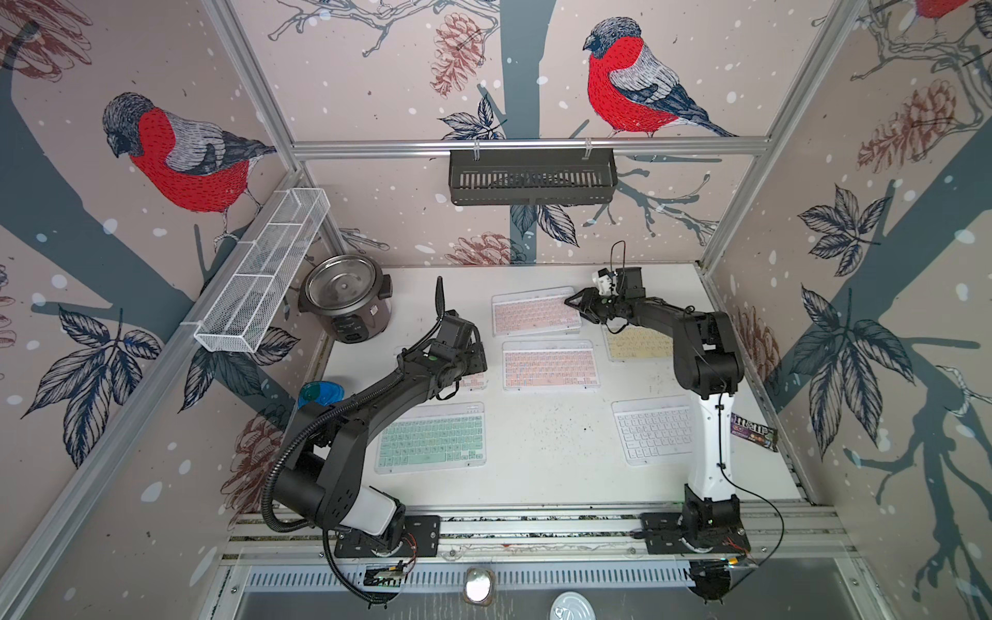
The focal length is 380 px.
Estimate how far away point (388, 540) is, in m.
0.660
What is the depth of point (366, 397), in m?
0.520
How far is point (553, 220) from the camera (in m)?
1.162
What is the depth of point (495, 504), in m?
0.786
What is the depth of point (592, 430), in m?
0.886
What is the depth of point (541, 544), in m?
0.738
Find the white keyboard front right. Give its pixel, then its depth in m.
(651, 429), 0.883 m
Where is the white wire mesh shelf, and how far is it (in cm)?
(235, 321), 70.9 cm
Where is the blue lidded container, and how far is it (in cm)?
(324, 392), 84.8 cm
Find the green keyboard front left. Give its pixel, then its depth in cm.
(435, 436), 87.9 cm
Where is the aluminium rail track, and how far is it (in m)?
(463, 536), 0.761 m
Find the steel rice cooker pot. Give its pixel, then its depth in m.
(352, 302), 0.917 m
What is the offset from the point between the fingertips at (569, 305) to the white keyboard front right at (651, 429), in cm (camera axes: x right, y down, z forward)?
16.3, 28.8, -19.4
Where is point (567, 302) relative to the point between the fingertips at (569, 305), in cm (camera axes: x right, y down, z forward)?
-1.0, -0.9, -2.8
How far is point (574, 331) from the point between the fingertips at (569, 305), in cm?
7.7
